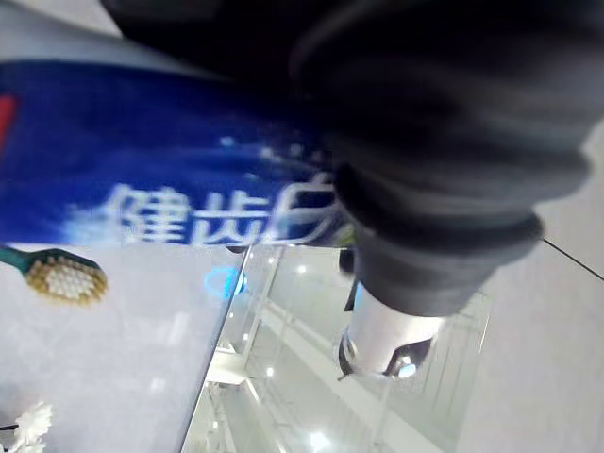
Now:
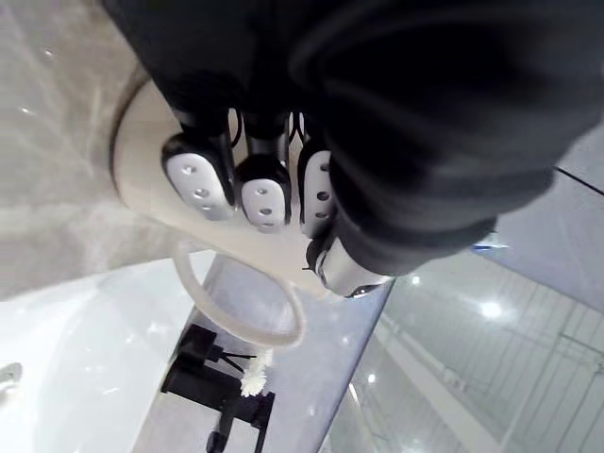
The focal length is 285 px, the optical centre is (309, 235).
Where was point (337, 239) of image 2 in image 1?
on the gripper
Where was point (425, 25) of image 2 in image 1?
on the gripper
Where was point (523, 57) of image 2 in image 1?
on the gripper
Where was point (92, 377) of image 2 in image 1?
out of view
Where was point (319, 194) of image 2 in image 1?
moved
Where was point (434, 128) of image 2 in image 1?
on the gripper
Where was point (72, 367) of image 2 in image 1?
out of view
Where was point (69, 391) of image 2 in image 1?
out of view
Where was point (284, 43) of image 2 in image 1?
on the gripper
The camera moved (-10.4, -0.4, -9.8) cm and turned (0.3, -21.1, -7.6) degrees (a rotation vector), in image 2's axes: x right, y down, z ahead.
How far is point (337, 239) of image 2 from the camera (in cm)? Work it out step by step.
Same point in image 1: it moves with the camera, so can't triangulate
Depth: about 9.3 cm
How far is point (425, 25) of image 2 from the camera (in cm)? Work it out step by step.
Same point in image 1: it moves with the camera, so can't triangulate
Depth: about 4.3 cm
